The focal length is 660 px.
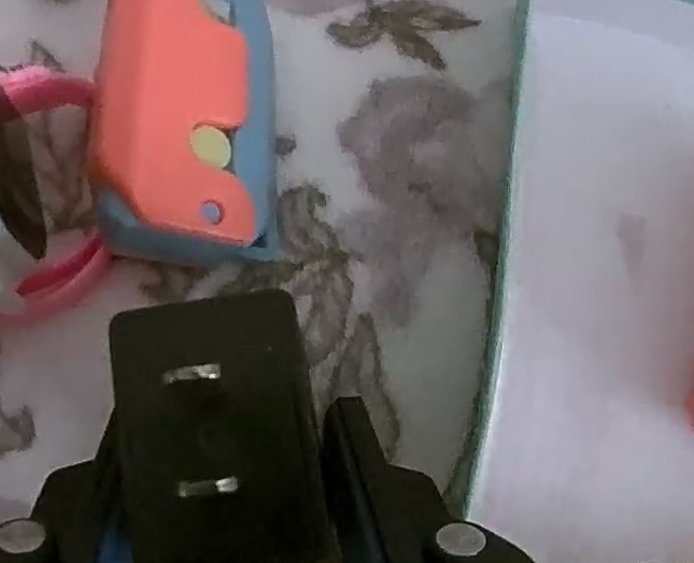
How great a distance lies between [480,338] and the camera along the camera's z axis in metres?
0.141

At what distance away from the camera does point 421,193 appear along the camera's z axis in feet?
0.492

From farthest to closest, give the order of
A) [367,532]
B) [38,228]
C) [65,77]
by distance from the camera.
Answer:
[65,77] > [38,228] > [367,532]

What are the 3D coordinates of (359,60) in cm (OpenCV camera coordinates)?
(0.4, -5.5, 15.9)

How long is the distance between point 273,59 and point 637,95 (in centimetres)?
9.4

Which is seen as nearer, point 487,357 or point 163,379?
point 163,379

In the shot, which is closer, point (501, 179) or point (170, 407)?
point (170, 407)

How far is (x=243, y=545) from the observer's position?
0.079 meters

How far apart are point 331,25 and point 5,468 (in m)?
0.135

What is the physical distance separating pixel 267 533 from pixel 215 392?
0.019 meters

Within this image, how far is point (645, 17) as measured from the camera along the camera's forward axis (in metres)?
0.153

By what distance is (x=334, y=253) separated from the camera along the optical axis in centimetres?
14.6

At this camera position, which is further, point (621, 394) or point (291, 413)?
point (621, 394)

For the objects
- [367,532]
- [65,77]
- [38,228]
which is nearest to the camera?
[367,532]

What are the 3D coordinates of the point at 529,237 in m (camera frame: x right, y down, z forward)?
(0.041, -0.009, 0.145)

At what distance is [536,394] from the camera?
13.5 centimetres

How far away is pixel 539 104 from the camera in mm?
153

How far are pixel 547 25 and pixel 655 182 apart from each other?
0.161 feet

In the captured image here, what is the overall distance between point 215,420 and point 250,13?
10.3 cm

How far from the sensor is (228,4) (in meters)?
0.142

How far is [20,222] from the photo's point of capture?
0.356 ft

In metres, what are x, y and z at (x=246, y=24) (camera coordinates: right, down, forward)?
(-0.022, -0.059, 0.144)
